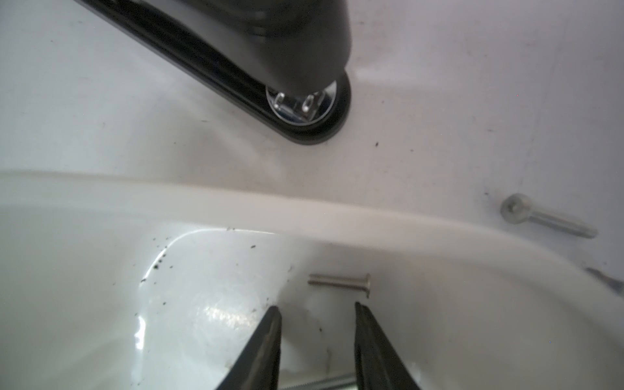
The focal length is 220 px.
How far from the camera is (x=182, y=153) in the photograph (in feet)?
0.329

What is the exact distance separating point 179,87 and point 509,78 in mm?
146

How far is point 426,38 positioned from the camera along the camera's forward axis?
0.095 meters

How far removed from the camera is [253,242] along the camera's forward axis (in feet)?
0.321

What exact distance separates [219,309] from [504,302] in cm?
12.6

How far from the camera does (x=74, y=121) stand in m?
0.102

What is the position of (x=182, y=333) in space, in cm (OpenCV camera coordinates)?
(-5.9, 5.9, 9.9)

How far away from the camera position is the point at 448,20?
0.312 feet

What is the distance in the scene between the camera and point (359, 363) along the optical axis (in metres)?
0.091

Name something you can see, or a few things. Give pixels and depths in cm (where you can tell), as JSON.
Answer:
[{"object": "black stapler", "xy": [236, 51]}, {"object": "short screw", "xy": [339, 279], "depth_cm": 9.6}]

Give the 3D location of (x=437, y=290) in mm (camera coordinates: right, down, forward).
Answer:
(55, 40, 97)

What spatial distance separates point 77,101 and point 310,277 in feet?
0.435

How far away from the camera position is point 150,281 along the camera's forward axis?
98 mm

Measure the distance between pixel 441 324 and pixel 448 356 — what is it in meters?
0.014

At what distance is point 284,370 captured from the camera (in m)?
0.099
